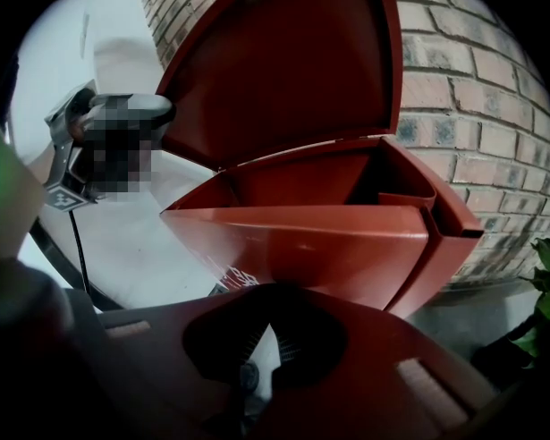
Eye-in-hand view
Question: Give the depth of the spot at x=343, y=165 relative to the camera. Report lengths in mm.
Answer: 177

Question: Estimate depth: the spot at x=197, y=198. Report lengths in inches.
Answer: 10.3

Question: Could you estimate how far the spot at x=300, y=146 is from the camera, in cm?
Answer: 18.8

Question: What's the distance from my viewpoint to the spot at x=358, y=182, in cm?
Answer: 17.9

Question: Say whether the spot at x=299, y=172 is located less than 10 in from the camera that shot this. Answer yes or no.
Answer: Yes

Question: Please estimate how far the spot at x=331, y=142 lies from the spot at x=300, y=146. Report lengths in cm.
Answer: 4.7

